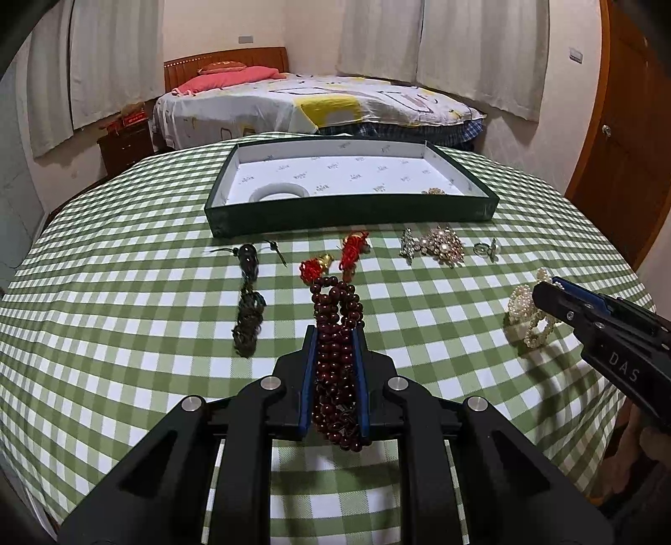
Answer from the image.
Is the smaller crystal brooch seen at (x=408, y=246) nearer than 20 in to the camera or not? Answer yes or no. yes
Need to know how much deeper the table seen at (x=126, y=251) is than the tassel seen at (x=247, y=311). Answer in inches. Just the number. 1.9
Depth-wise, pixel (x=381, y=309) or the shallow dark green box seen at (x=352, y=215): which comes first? pixel (x=381, y=309)
